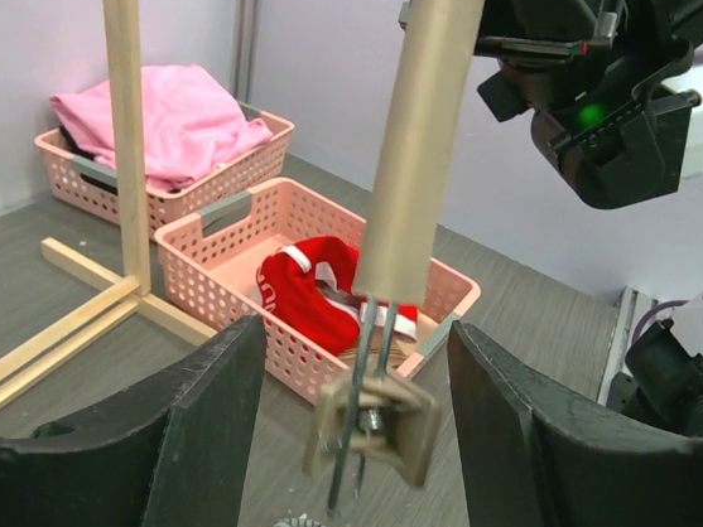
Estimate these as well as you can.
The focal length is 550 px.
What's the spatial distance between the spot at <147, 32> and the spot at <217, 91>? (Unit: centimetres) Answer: 12.6 cm
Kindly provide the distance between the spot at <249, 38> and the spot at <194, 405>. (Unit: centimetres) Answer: 95.2 cm
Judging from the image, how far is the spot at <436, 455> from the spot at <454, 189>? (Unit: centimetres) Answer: 48.0 cm
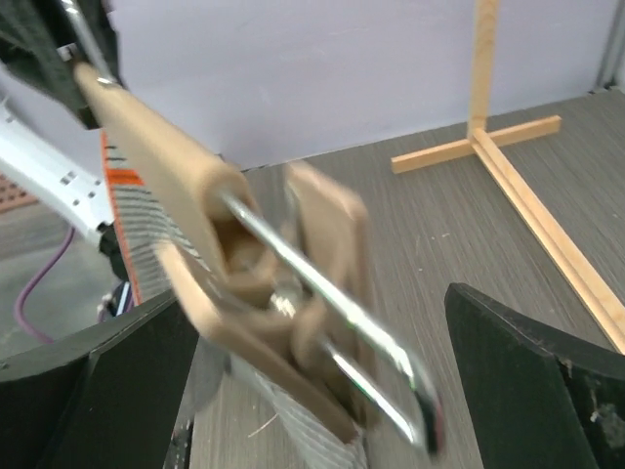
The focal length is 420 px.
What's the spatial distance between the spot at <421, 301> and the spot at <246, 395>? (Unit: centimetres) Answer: 23.0 cm
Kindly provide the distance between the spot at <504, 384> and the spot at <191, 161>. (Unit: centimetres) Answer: 8.7 cm
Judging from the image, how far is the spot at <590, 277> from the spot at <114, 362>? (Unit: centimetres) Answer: 47.3 cm
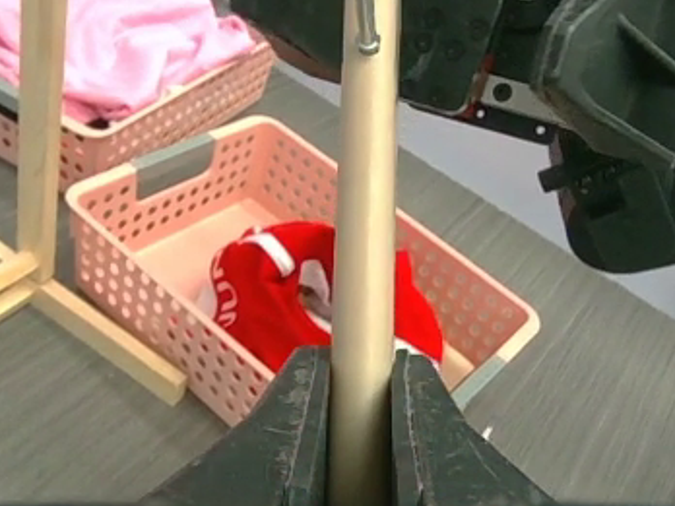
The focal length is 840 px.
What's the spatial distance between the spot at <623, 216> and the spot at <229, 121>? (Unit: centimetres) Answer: 57.5 cm
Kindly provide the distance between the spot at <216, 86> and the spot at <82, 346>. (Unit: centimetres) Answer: 29.0 cm
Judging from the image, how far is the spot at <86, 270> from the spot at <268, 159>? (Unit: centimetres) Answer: 19.5 cm
